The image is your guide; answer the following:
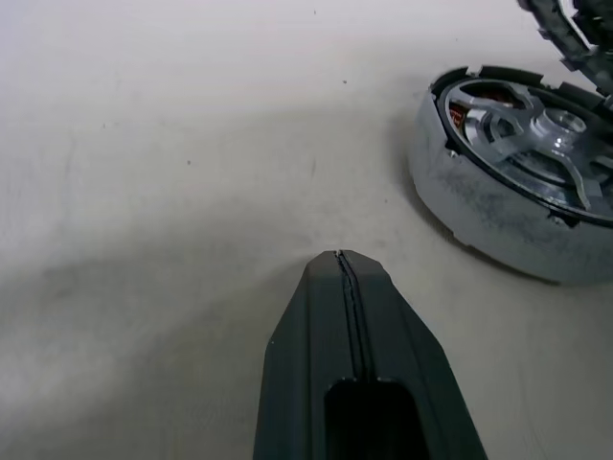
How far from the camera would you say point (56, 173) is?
115mm

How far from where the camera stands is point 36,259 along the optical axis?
9.7 centimetres

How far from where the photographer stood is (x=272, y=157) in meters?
0.14

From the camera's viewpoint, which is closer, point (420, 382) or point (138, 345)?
point (420, 382)

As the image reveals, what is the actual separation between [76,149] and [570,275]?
0.523 feet

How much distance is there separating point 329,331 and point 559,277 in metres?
0.08

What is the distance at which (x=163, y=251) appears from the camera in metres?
0.10

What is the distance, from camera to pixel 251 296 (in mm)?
96

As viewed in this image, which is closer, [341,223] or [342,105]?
[341,223]

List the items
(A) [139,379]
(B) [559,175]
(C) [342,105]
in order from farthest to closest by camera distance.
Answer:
(C) [342,105], (B) [559,175], (A) [139,379]

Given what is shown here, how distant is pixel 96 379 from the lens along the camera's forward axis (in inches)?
3.18

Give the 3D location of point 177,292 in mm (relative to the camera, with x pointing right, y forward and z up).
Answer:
(-33, 96, -16)

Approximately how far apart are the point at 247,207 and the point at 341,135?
5.5 centimetres

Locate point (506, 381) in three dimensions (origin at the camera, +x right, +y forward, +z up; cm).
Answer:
(4.9, 9.2, -3.7)

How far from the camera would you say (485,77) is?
0.459 ft

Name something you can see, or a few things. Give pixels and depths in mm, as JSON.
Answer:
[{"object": "motor housing", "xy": [516, 201], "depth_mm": 101}, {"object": "rotor", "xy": [536, 144], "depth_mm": 115}]

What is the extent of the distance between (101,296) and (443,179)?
0.10 m

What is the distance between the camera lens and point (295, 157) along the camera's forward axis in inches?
5.38
